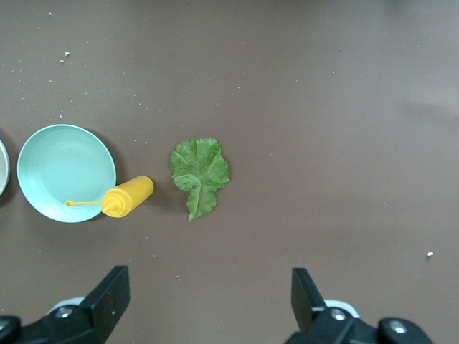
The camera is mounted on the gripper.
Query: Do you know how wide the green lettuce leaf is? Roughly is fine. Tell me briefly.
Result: roughly 11 cm
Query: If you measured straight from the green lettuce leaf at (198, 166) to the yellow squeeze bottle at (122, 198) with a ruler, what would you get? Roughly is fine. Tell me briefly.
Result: Approximately 17 cm.
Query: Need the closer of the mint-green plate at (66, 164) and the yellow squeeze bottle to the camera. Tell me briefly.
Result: Should be the yellow squeeze bottle.
